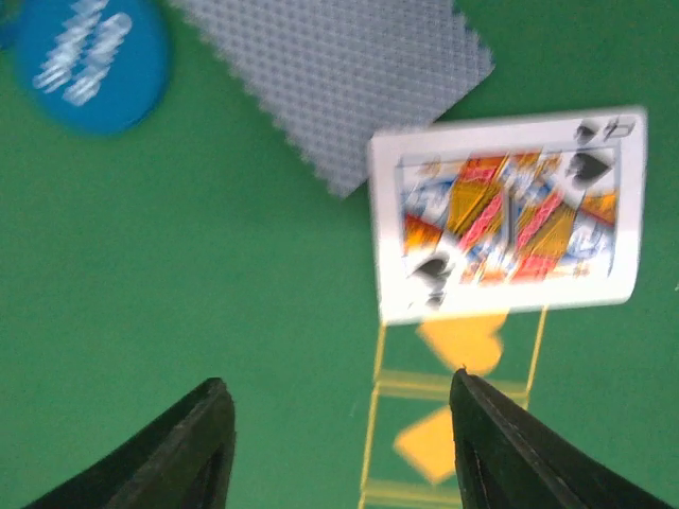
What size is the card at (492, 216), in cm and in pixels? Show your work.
True size: about 8.7 cm
Opposite edges: (373, 227), (642, 203)
Apparent size = sqrt((642 - 373)^2 + (227 - 203)^2) = 270 px
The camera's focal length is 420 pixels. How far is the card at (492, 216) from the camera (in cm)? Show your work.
Depth = focal length * true size / apparent size = 420 * 8.7 / 270 = 13.5 cm
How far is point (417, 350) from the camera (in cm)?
14.5
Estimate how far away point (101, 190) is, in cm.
13.8
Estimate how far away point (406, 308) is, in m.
0.140
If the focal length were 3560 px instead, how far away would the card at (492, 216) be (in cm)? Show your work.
Depth = focal length * true size / apparent size = 3560 * 8.7 / 270 = 114.7 cm
